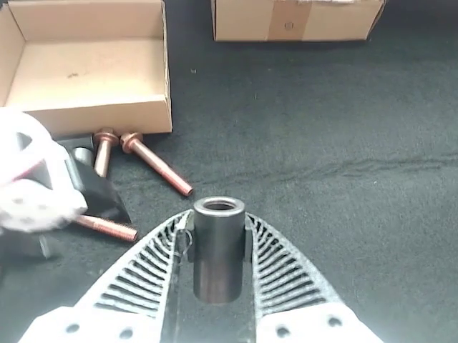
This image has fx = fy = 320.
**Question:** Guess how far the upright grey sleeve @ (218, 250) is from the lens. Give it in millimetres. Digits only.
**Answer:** 118

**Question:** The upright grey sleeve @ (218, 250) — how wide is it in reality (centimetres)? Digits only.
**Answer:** 2.0

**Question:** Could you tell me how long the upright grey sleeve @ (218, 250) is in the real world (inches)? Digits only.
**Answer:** 1.6

